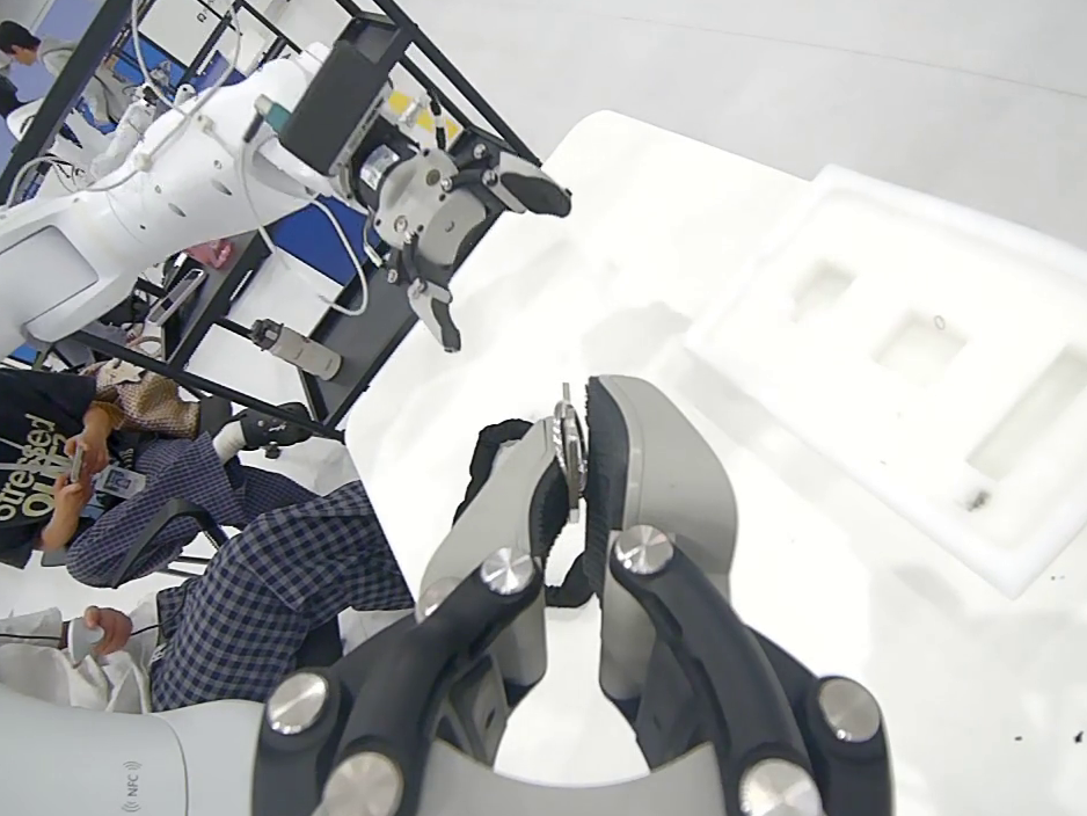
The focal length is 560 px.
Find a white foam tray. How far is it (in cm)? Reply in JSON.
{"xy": [989, 373], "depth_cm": 35.6}
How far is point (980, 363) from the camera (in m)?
0.36
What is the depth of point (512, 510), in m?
0.10
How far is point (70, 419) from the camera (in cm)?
129.5
